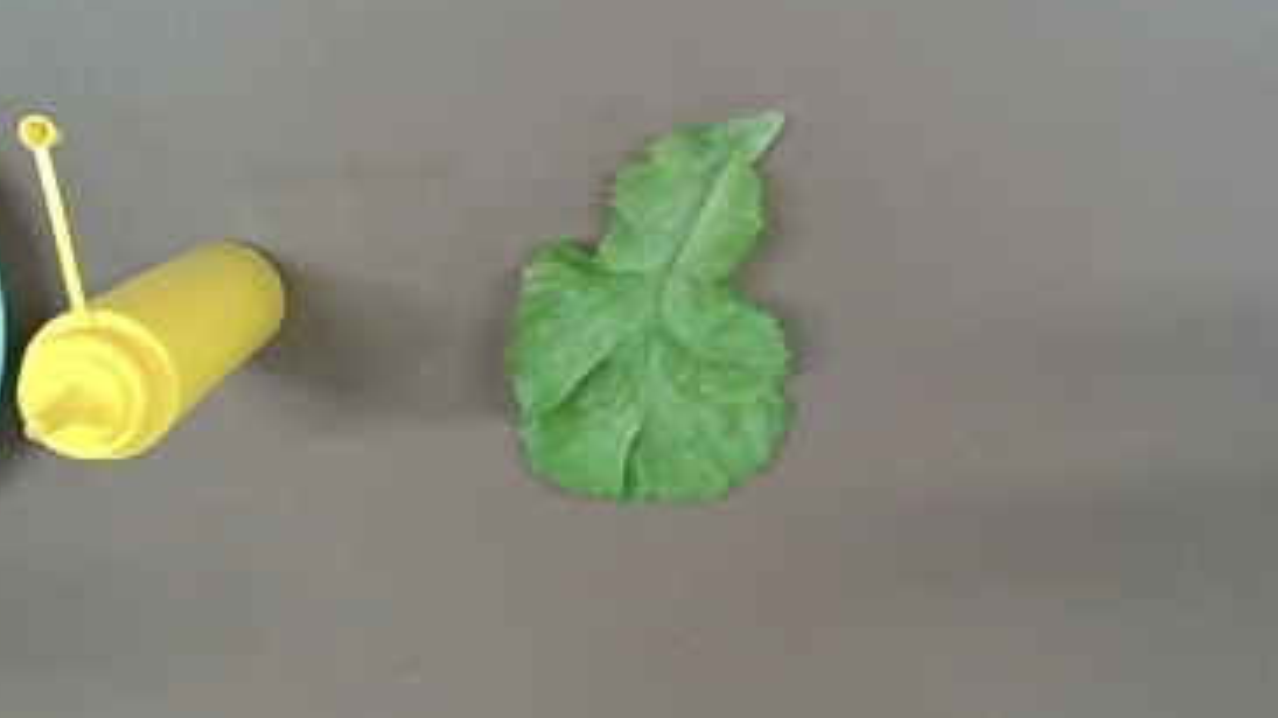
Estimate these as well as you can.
To make the lettuce leaf bump the mustard bottle at <152, 351> by a sideways shove, should the shove go leftward or rightward, as the camera sees it?
=> leftward
Approaching the lettuce leaf to sweep it apart from the mustard bottle at <152, 351>: come at it from the right or left, in camera terms?
=> left
